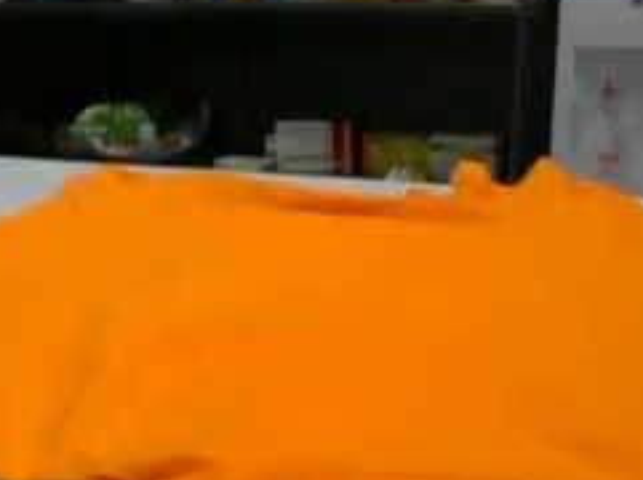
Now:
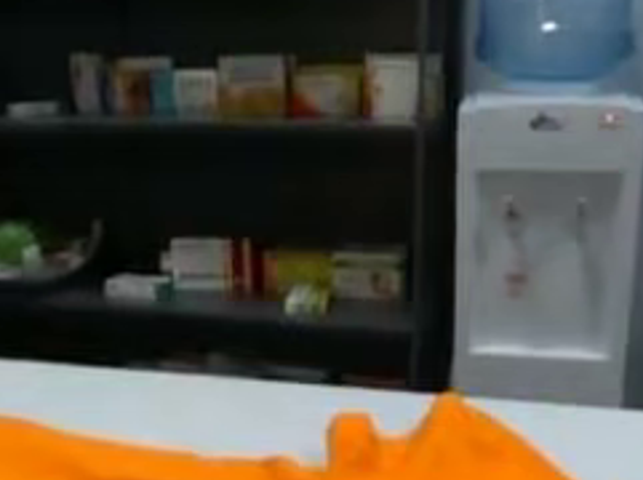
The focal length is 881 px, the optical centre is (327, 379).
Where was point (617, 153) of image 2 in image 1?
out of view
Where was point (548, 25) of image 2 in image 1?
out of view
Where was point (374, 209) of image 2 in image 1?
[473, 94]
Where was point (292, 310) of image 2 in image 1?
hidden
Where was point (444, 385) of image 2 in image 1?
hidden
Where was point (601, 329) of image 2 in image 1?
out of view
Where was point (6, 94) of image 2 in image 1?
out of view
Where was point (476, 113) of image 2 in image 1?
out of view
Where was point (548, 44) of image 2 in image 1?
out of view
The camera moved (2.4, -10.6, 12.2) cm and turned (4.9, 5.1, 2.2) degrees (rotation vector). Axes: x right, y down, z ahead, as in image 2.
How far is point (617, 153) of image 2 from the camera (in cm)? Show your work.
Same point in image 1: out of view, so can't triangulate
Estimated depth ≈ 139.0 cm
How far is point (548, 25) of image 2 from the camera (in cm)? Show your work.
Same point in image 1: out of view, so can't triangulate
Estimated depth ≈ 141.5 cm
